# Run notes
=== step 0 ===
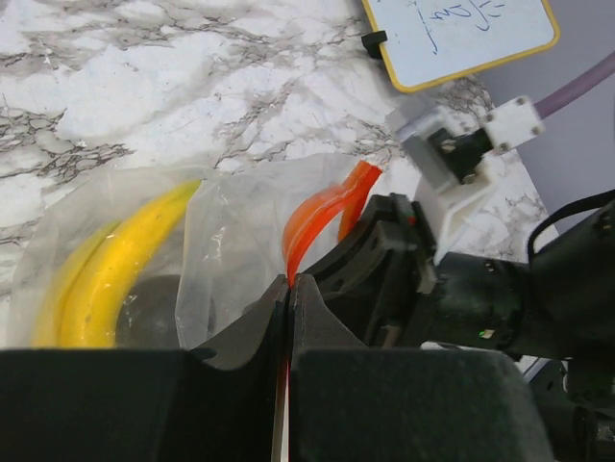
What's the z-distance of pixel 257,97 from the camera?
About 38.9cm.

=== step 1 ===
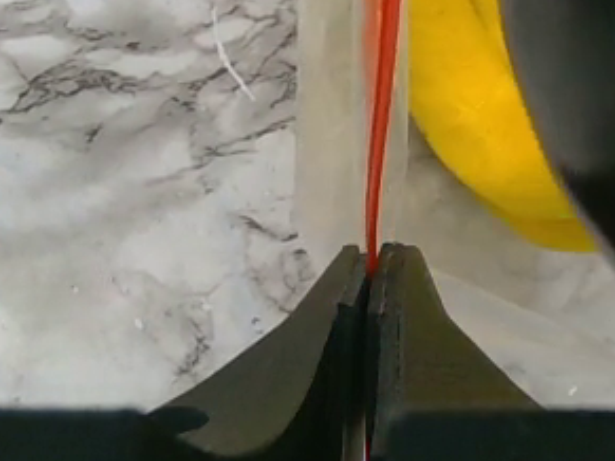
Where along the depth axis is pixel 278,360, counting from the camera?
About 9.4cm.

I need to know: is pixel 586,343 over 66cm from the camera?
Nope.

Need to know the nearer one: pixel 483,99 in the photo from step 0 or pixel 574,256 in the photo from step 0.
Pixel 574,256 in the photo from step 0.

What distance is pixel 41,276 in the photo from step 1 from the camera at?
About 28.3cm.

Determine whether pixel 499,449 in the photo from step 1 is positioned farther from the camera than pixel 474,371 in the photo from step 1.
Nope.

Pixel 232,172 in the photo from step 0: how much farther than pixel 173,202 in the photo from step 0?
About 7.9cm.

